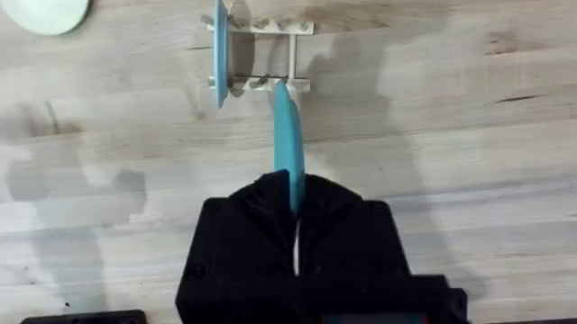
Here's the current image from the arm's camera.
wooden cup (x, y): wooden cup not visible
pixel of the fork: not in frame
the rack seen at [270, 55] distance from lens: 16.2 inches
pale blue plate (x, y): [221, 54]
